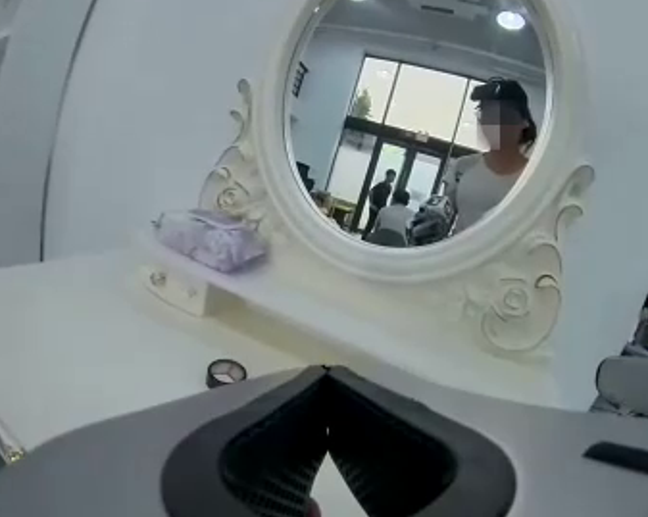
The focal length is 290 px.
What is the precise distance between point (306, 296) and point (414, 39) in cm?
47.3

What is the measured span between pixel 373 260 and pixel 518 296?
0.22 metres

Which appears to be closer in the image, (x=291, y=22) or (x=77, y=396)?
(x=77, y=396)

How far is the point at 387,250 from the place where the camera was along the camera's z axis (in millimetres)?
444

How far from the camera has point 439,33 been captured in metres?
0.39

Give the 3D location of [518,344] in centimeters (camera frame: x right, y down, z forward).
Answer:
(29.7, 13.9, 39.7)

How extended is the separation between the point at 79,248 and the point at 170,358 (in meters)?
0.75

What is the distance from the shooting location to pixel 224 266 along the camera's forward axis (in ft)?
1.38

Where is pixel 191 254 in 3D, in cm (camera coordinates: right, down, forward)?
(-20.9, -0.4, 43.5)

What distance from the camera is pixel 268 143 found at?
0.47 m

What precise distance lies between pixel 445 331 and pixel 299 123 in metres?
0.44

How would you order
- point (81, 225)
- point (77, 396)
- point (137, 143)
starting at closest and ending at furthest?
point (77, 396) < point (137, 143) < point (81, 225)

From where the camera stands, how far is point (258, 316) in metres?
0.52

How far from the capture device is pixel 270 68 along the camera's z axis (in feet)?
1.45

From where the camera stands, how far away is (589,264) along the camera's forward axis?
14.90 inches

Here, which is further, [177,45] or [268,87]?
[177,45]

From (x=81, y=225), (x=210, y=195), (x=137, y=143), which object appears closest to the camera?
(x=210, y=195)

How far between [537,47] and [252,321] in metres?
0.66

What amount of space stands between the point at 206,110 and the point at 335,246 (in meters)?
0.39

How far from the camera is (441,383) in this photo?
32.5 centimetres

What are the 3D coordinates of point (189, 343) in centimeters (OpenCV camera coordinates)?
(-19.1, 12.4, 39.0)

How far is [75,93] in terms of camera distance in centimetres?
71.6

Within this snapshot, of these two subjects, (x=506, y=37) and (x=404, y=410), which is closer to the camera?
(x=404, y=410)
